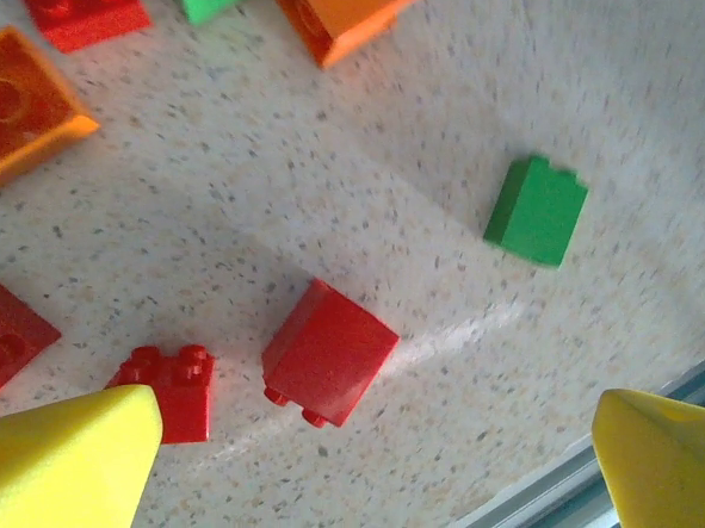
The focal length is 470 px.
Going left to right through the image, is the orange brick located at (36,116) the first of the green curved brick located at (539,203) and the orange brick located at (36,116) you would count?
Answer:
yes
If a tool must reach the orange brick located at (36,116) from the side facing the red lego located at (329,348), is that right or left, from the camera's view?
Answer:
right
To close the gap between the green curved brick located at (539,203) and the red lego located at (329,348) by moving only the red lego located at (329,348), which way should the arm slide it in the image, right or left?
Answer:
right
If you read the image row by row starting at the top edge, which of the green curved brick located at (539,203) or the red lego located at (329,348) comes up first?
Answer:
the green curved brick
